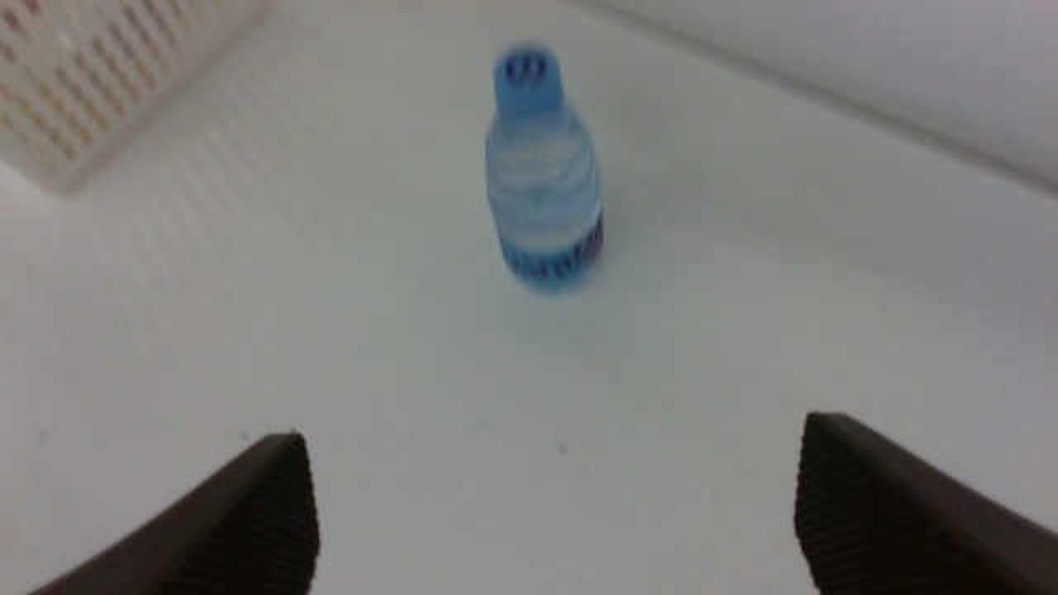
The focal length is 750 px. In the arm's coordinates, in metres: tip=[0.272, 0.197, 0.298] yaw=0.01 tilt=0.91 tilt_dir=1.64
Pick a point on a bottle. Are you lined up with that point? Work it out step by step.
Bottle: pixel (543, 174)
Going straight down, the gripper lands: below the picture
Error right in the picture ≈ -0.011 m
Error up in the picture ≈ 0.229 m
Picture right, in the arm's axes = (cos(yaw), sin(yaw)) = (cos(0.01), sin(0.01)) = (1.000, 0.010)
Picture up, in the arm's axes = (-sin(yaw), cos(yaw)) = (-0.010, 1.000)
Move = error right × picture right + error up × picture up = -0.011 × (1.000, 0.010) + 0.229 × (-0.010, 1.000) = (-0.013, 0.229) m
New position = tip + move = (0.272, 0.197) + (-0.013, 0.229) = (0.259, 0.426) m
Length of the move = √((-0.013)² + 0.229²) = 0.229 m
Lined up (within 0.02 m)? 0.229 ≥ 0.02, so no
